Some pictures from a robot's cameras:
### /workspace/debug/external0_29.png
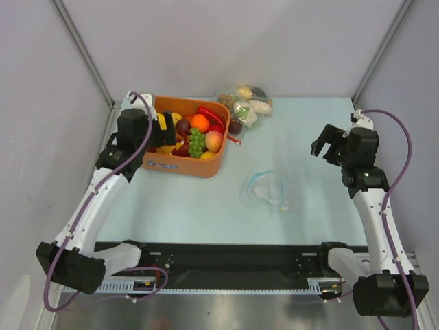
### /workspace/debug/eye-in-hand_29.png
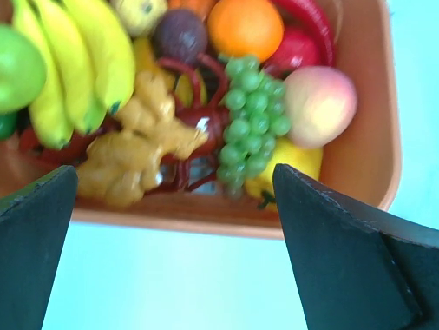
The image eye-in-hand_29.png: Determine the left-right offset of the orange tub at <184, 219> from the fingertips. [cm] 0.9 centimetres right
